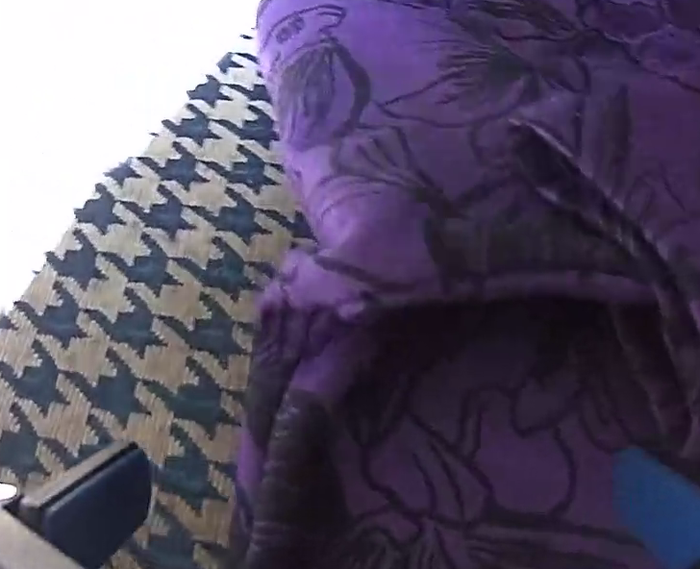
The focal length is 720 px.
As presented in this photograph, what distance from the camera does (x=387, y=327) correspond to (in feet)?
0.563

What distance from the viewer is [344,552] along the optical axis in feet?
0.474

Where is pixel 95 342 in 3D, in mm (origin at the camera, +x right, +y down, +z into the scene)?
(-74, 17, 199)

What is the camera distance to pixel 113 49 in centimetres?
28.5

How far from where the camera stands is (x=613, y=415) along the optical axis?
17.8cm

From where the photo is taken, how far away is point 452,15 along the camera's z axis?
0.864ft

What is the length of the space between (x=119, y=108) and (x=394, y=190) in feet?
0.434

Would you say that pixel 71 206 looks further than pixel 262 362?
Yes

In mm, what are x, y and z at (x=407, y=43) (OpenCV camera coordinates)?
(19, -81, 231)

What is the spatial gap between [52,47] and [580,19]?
9.02 inches

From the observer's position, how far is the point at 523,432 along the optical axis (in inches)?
6.78

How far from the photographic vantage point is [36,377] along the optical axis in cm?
19.0

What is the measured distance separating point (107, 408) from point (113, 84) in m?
0.144

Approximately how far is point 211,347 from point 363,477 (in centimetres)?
6.7

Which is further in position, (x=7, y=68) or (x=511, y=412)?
(x=7, y=68)

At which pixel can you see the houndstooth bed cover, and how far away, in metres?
[135,310], 0.206 metres

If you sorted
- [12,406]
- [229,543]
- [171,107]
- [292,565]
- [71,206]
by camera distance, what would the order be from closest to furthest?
[292,565] → [229,543] → [12,406] → [71,206] → [171,107]

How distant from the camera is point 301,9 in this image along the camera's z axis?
24.6 centimetres
